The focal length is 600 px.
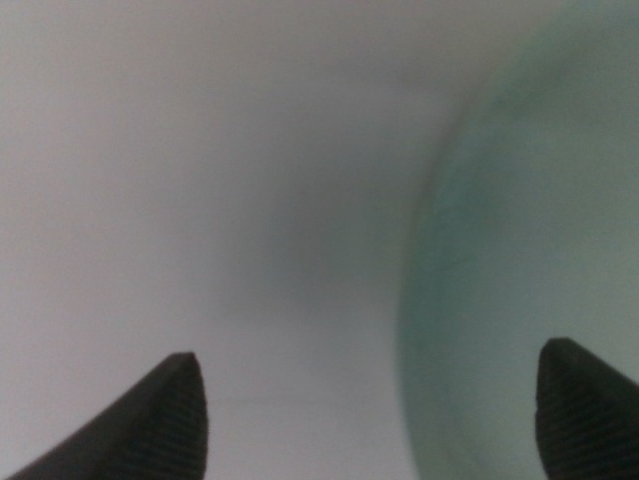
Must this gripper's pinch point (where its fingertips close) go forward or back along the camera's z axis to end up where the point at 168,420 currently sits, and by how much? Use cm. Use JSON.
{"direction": "back", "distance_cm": 1.8}

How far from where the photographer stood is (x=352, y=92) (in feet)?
0.45

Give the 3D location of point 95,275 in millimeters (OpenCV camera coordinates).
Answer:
(-49, 8, 135)

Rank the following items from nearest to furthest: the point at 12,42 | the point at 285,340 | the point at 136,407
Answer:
the point at 136,407 < the point at 12,42 < the point at 285,340

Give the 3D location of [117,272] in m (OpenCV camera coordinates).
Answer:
(-0.044, 0.007, 0.135)

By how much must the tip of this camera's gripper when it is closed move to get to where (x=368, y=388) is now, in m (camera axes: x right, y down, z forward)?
(0.001, 0.006, 0.032)

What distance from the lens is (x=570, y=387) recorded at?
100 mm

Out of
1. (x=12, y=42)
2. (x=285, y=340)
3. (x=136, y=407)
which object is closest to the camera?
(x=136, y=407)

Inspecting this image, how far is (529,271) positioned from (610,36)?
0.06 m

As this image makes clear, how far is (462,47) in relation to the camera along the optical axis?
140mm

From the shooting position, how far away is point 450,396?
155mm

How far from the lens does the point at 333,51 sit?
13.5cm

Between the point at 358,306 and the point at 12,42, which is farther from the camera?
the point at 358,306

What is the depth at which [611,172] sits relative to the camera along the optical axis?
14.9 centimetres

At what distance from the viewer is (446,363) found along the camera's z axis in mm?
152

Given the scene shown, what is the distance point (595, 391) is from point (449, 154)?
0.224ft

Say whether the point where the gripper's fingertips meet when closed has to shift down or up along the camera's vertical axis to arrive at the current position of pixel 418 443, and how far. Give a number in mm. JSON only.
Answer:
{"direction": "down", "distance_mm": 22}

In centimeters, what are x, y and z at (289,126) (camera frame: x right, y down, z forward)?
(-0.7, -2.6, 13.6)

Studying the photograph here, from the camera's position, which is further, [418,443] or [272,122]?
[418,443]

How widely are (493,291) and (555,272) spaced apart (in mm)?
18

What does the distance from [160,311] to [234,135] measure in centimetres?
4.3

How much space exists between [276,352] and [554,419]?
0.07m

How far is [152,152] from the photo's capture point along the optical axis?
5.21 inches

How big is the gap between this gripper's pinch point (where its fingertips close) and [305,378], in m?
0.03

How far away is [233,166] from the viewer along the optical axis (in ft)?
0.45

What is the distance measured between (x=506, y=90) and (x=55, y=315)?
11.4cm

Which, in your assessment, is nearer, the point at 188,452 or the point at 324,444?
the point at 188,452
